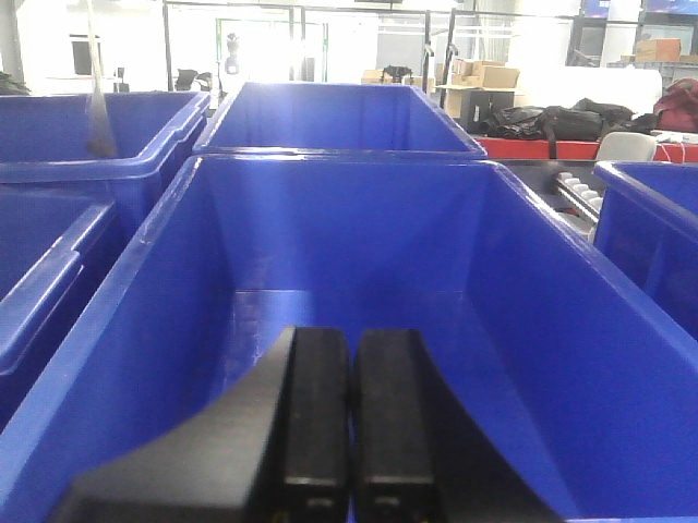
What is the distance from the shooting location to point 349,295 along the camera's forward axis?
649mm

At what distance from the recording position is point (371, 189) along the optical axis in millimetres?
612

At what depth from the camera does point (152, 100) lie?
2.624ft

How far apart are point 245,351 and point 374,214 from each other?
8.32 inches

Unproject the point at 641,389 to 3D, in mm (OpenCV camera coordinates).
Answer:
(189, 95, 336)

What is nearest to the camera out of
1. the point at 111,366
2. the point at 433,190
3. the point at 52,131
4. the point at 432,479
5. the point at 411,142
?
the point at 432,479

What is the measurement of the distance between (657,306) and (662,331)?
0.028 m

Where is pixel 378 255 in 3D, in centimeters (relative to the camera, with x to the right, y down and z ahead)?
(5.1, 2.2, 64.2)

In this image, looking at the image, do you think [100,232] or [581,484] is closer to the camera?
[581,484]

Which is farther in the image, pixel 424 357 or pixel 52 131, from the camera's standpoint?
pixel 52 131

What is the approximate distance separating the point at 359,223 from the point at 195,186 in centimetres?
19.2

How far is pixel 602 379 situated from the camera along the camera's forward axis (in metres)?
0.376

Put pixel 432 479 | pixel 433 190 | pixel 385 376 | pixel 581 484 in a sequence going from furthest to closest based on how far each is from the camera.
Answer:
pixel 433 190 > pixel 581 484 > pixel 385 376 > pixel 432 479

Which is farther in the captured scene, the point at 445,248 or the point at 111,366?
the point at 445,248

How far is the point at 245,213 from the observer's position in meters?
0.611

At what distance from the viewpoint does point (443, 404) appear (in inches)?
3.47

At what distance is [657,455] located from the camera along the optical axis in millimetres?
319

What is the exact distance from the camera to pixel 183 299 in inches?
18.52

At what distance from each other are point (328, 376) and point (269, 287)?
0.557m

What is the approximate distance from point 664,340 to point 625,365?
4.2 centimetres

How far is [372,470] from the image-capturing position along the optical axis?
0.072 m

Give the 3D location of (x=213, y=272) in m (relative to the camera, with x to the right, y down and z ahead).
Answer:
(-0.133, 0.039, 0.585)

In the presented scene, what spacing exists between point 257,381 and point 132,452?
0.027m
